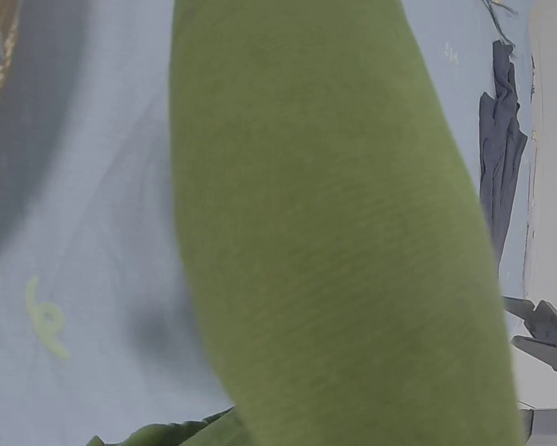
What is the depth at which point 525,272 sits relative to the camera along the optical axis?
0.768 m

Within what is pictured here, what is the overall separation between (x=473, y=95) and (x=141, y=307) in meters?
0.632

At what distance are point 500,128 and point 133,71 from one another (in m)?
0.707

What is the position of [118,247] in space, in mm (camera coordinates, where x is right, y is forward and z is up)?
(-107, 188, -15)

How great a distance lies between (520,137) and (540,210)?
34.6 centimetres

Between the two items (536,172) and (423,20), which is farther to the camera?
(536,172)

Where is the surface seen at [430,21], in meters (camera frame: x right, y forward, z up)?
(0.218, 0.360, 0.335)

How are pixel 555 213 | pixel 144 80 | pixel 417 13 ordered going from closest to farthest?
pixel 144 80
pixel 417 13
pixel 555 213

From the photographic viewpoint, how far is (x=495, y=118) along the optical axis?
1.664 ft

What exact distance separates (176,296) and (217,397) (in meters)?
0.094

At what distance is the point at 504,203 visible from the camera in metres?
0.574

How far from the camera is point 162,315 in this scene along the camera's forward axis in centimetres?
20.4

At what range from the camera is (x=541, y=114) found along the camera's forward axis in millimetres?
745

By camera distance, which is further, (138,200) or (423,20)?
(423,20)

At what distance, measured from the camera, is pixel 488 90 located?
1.647ft

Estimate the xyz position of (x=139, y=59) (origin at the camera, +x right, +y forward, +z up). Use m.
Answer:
(-0.102, 0.183, 0.109)

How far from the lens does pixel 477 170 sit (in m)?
0.479

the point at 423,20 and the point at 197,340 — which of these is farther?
the point at 423,20

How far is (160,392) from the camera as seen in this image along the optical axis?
0.201m

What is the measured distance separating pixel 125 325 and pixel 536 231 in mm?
1171

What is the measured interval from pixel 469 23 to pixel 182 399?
2.516 ft

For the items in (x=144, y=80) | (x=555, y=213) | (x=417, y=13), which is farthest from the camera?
(x=555, y=213)

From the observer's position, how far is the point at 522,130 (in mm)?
685
